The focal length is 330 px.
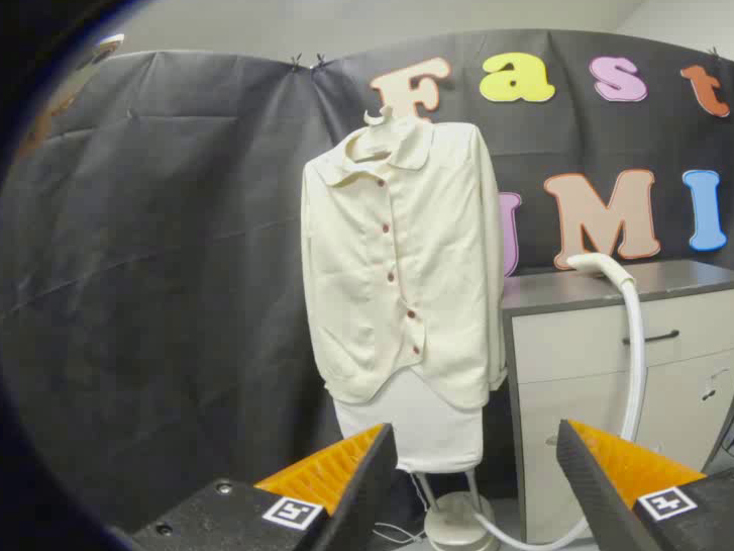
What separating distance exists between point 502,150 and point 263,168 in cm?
68.5

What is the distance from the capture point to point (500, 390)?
620mm

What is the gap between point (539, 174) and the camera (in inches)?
31.28

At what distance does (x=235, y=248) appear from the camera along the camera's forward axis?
81.3 cm

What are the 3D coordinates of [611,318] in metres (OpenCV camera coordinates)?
(0.389, 0.078, 0.424)

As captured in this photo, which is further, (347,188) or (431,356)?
(347,188)

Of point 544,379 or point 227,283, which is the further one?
point 227,283

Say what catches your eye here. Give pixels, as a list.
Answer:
- black cloth wall (160, 257)

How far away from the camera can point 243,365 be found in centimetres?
77.2

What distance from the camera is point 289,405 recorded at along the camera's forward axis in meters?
0.806

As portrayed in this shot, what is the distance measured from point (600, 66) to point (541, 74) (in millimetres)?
211

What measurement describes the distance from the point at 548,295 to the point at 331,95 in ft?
3.459

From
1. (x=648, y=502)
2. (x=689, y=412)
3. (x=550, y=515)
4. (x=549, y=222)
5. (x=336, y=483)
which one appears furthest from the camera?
(x=549, y=222)

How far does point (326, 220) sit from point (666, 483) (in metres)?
0.689

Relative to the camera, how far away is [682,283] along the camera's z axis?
0.381m

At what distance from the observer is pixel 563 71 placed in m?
0.711

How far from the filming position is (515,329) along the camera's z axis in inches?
19.41

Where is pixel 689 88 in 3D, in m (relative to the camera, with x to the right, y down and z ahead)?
(0.943, -0.790, 0.516)
